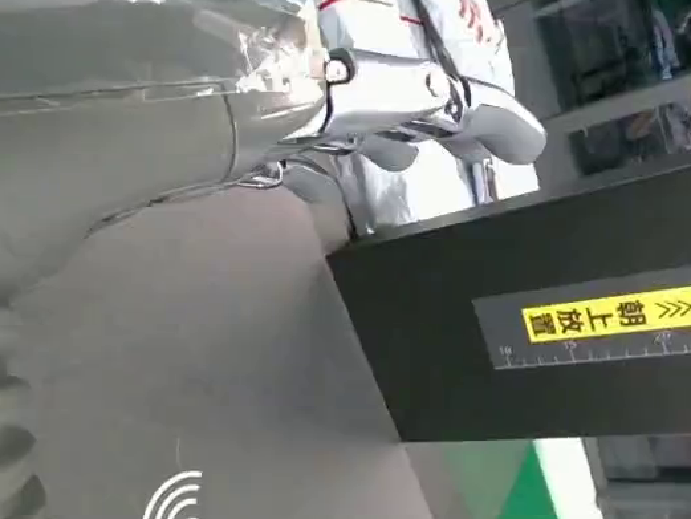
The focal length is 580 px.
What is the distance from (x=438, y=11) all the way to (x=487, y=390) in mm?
295

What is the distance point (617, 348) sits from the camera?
0.922 feet

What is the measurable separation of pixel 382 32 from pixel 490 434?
27.8 centimetres

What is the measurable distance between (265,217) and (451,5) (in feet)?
0.851

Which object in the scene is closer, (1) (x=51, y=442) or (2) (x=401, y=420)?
(1) (x=51, y=442)

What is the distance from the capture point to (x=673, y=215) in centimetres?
24.7

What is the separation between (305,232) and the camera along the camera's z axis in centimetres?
35.4

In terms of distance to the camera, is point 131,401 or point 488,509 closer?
point 131,401

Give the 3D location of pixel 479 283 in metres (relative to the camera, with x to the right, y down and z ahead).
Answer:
(0.074, 0.013, 0.309)

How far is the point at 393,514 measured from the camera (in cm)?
36.6

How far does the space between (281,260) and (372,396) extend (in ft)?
0.361

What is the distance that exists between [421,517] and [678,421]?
0.191 m

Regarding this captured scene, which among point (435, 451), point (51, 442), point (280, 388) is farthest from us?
point (435, 451)

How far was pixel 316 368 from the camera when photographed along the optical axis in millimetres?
335

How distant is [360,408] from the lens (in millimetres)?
359

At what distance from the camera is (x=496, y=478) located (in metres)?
0.512

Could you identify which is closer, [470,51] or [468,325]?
[468,325]

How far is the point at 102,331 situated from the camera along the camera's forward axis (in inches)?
9.48

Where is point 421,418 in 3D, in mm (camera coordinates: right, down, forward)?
(49, 103, 365)

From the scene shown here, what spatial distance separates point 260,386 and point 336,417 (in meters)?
0.063

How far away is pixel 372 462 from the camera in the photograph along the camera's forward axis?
0.359 meters

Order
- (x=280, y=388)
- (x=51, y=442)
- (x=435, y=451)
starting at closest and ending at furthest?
(x=51, y=442) < (x=280, y=388) < (x=435, y=451)

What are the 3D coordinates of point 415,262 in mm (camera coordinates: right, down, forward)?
(41, 2, 326)
